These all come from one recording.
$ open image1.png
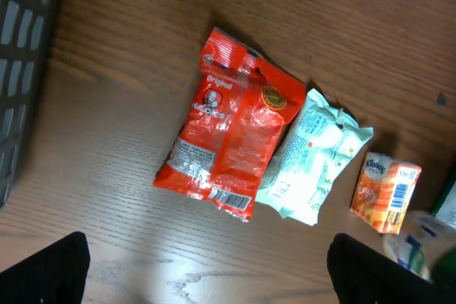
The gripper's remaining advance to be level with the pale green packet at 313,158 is 18.2 centimetres.
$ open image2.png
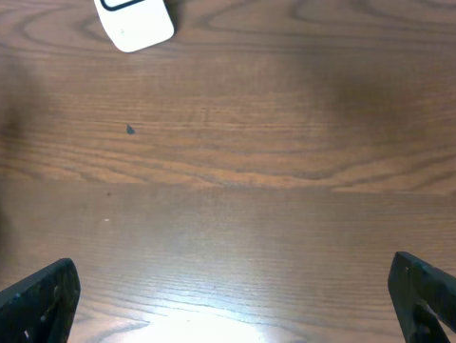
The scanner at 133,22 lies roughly 41.4 centimetres from the fingertips.
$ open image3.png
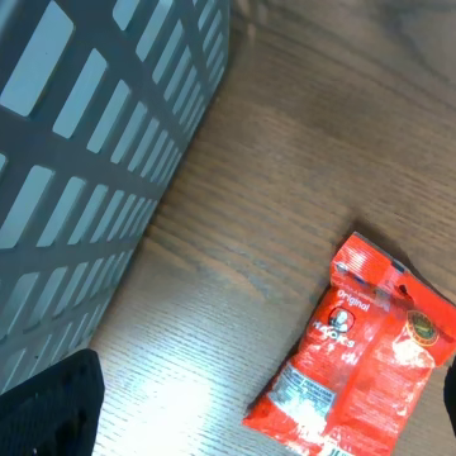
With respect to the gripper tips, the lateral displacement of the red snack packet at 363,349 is 6.6 centimetres right.
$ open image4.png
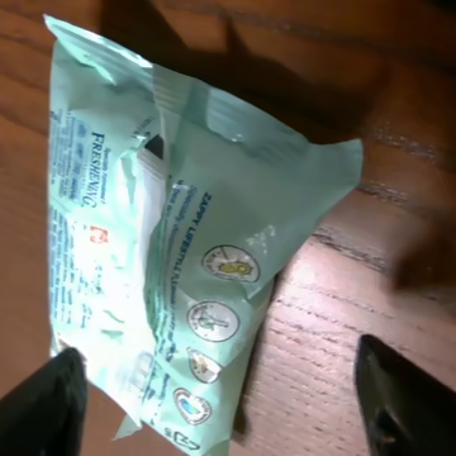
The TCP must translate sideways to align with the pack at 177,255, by 0.7 centimetres left.
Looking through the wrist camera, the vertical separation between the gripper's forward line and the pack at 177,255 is 2.7 centimetres up.
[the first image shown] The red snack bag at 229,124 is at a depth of 26.5 centimetres.
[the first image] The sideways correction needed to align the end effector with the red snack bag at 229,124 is 2.3 centimetres right.
